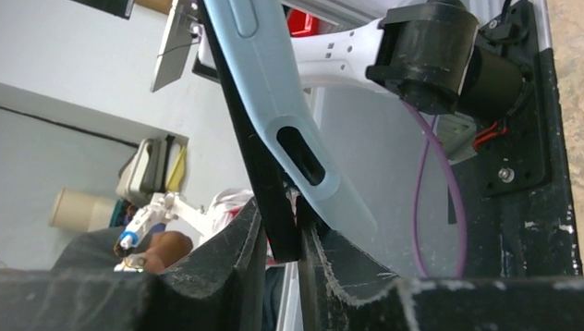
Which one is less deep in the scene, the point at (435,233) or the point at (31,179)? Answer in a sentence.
Out of the point at (435,233) and the point at (31,179), closest to the camera is the point at (435,233).
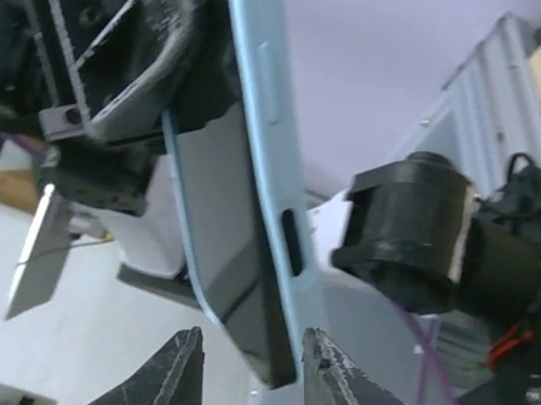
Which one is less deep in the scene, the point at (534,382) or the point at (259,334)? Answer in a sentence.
Out of the point at (534,382) and the point at (259,334), closest to the camera is the point at (259,334).
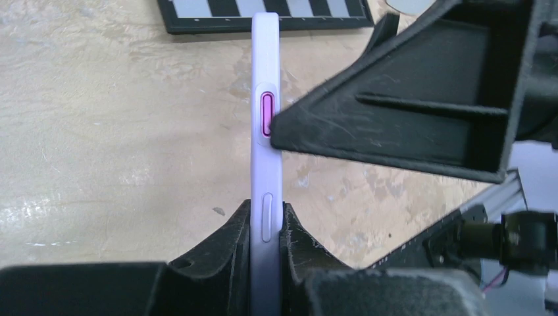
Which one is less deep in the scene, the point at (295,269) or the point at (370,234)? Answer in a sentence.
Out of the point at (295,269) and the point at (370,234), closest to the camera is the point at (295,269).
